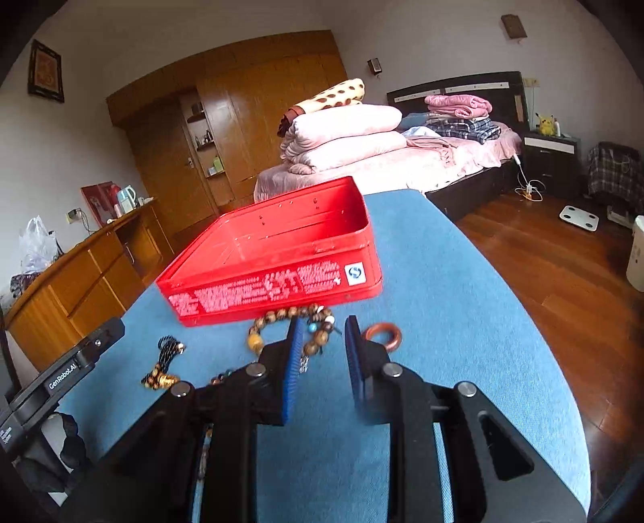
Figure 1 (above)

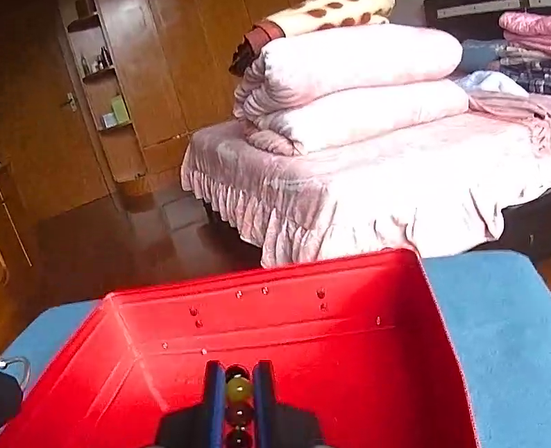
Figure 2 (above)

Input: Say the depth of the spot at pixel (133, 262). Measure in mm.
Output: approx. 2110 millimetres
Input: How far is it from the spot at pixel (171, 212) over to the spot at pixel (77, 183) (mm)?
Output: approx. 1348 millimetres
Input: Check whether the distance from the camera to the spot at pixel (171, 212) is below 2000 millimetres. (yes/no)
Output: no
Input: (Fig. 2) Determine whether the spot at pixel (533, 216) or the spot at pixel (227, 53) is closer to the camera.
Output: the spot at pixel (533, 216)
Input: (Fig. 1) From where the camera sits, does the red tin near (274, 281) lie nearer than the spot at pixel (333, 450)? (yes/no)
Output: no
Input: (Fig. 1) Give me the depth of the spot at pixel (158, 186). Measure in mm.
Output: approx. 3128 millimetres
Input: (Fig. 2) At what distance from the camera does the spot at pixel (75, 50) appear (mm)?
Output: approx. 3088 millimetres
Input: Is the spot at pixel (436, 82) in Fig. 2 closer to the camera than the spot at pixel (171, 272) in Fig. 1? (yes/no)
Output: no
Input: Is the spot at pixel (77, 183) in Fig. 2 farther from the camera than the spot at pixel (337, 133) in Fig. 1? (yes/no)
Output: yes
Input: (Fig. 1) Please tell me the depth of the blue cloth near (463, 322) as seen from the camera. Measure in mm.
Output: approx. 165 millimetres
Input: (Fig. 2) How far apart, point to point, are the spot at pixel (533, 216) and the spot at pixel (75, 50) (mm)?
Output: approx. 3432 millimetres
